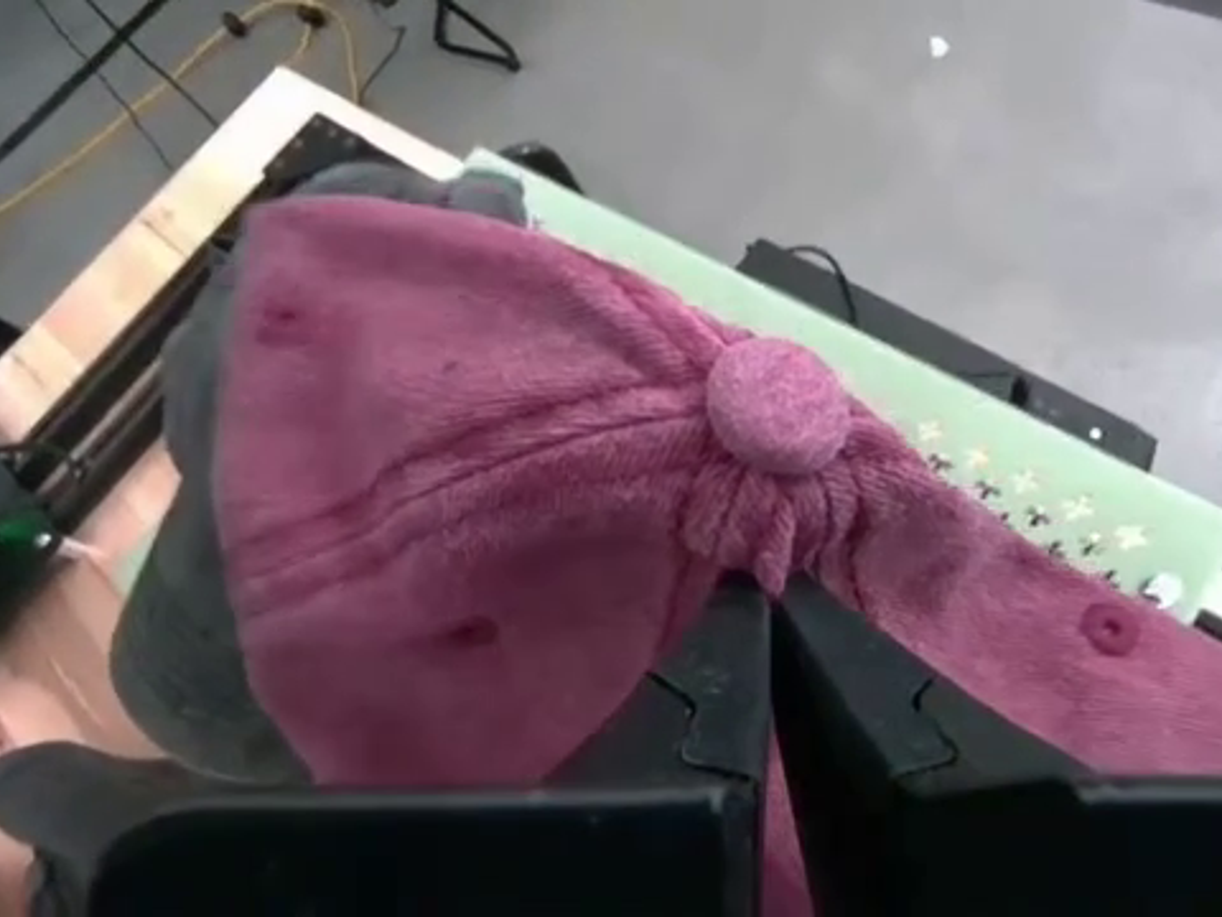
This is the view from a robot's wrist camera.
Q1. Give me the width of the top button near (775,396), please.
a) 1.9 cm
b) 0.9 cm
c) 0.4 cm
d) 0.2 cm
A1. a)

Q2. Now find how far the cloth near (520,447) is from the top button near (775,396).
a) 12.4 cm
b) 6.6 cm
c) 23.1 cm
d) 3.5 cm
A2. d)

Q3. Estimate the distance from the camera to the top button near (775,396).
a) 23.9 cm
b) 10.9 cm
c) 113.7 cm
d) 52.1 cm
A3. b)

